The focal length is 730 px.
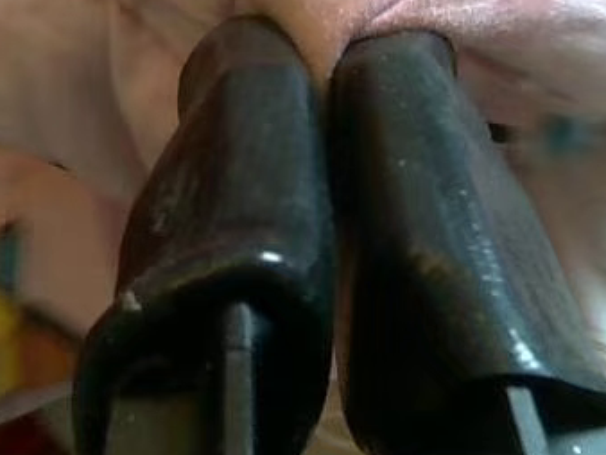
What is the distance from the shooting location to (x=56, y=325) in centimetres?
34.4

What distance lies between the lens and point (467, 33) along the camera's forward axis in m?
0.085

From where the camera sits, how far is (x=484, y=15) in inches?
3.39

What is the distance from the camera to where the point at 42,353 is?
1.132ft

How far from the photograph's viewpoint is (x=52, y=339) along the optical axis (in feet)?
1.131

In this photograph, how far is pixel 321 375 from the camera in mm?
76

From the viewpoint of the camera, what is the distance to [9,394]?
0.352 m

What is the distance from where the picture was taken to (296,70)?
0.068 m
